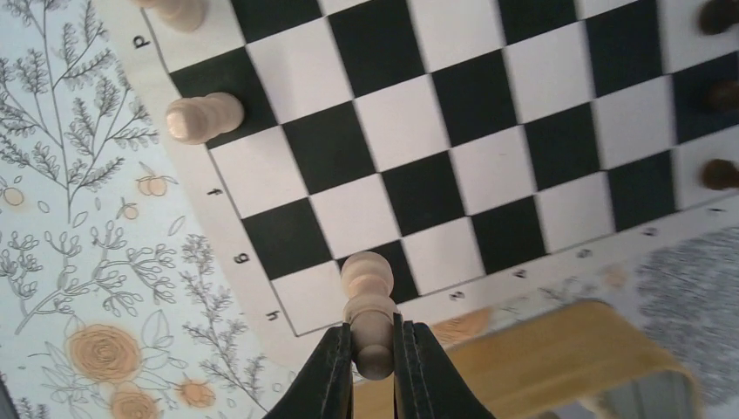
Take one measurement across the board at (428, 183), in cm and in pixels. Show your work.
Physical size ≈ 26.7 cm
Opposite edges: (185, 183), (699, 183)
Size in the image = 699 - 185 = 514 px
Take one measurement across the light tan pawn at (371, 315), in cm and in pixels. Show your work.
Physical size ≈ 1.2 cm
Opposite edges: (344, 318), (392, 313)
Size in the image = √((392 - 344)² + (318 - 313)²) = 48 px
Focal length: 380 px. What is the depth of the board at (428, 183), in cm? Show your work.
Depth = focal length × physical size / size in the image = 380 × 26.7 / 514 = 19.7 cm
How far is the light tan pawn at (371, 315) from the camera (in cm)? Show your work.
Depth = focal length × physical size / size in the image = 380 × 1.2 / 48 = 9.5 cm
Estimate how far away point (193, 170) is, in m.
0.182
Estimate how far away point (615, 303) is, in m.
0.219
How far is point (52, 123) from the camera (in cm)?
17.4
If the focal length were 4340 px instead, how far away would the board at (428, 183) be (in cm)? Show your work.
Depth = focal length × physical size / size in the image = 4340 × 26.7 / 514 = 225.4 cm
